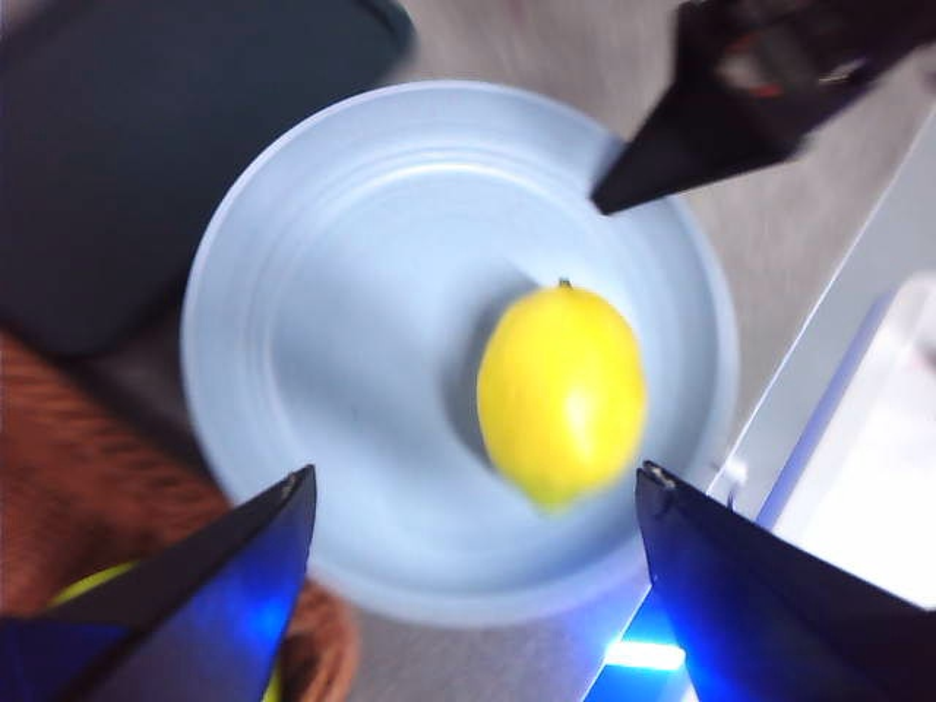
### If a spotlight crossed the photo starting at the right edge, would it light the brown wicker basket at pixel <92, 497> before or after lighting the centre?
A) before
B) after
B

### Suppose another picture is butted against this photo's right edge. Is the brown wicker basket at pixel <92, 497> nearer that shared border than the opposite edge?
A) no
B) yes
A

